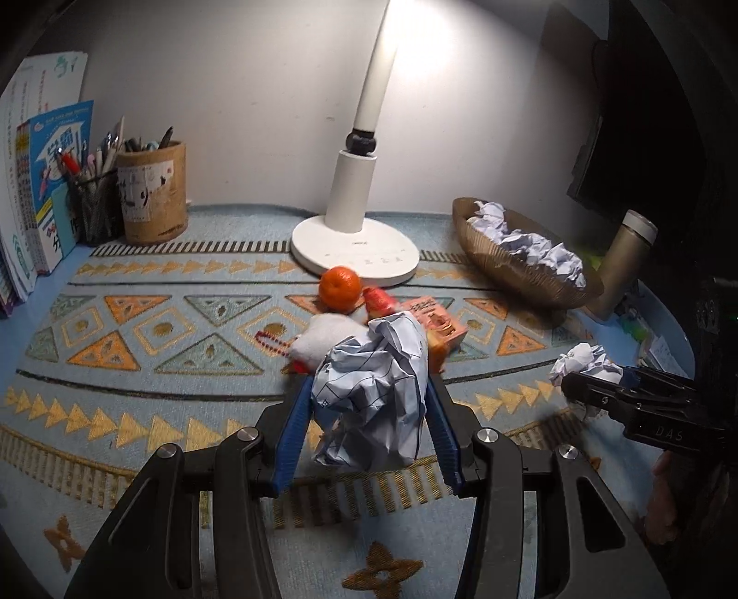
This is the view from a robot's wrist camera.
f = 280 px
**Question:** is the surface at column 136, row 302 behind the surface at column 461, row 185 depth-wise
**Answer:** No.

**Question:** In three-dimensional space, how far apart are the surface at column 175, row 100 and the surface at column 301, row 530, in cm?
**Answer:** 47.3

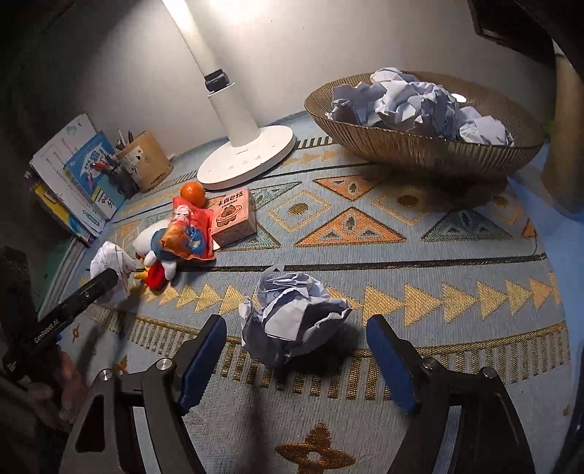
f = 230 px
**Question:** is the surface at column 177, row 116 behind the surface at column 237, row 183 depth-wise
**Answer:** Yes.

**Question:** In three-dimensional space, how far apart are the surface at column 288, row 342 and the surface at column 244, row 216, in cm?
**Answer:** 12.6

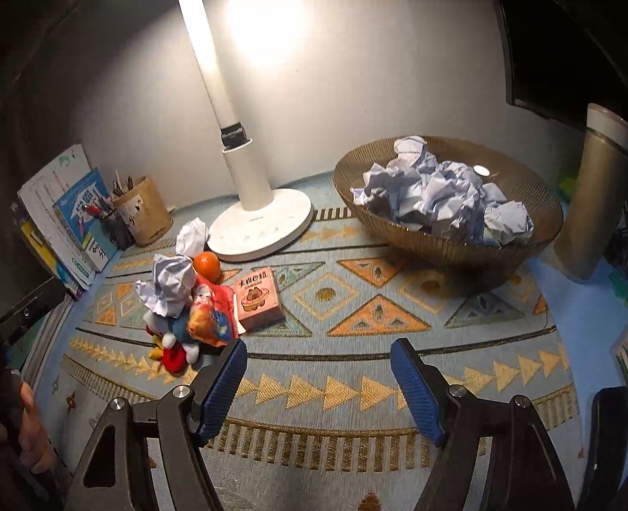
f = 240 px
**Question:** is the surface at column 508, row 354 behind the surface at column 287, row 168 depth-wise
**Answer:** No.

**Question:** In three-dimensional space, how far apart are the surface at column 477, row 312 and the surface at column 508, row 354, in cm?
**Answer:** 4.9

